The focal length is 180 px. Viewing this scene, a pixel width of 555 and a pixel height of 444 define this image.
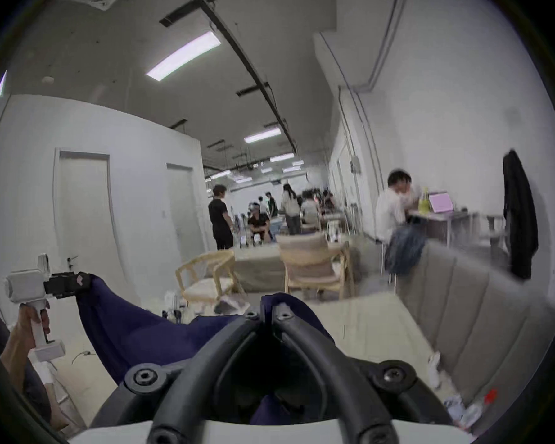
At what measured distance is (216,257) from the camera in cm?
180.7

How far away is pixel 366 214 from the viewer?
3.635 m

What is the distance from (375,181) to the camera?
3092 millimetres

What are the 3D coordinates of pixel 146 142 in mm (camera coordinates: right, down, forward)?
(-2188, -1352, 2231)

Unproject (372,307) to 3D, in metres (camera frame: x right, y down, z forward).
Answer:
(0.511, 0.448, 0.780)

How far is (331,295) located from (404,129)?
107.80 inches

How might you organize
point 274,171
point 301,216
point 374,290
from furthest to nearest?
point 274,171 > point 301,216 > point 374,290

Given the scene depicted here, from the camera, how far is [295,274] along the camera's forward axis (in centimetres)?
144.5

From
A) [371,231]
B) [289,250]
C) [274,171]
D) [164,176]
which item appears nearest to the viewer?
[289,250]

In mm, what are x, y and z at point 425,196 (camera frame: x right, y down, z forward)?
(1689, -299, 1553)

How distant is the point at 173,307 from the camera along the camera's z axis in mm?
918

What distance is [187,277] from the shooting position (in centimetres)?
290.5

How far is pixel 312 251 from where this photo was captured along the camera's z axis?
1.230 metres

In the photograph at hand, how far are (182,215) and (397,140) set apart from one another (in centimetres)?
423.6

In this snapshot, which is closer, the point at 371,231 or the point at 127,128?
the point at 127,128

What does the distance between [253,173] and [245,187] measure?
2.553ft

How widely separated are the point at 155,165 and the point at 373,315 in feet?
11.200

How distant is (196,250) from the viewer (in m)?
3.350

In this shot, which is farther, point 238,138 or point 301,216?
point 238,138

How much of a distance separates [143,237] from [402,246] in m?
2.931

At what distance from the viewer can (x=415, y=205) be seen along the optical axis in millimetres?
1700

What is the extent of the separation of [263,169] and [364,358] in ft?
27.120

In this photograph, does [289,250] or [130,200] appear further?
[130,200]
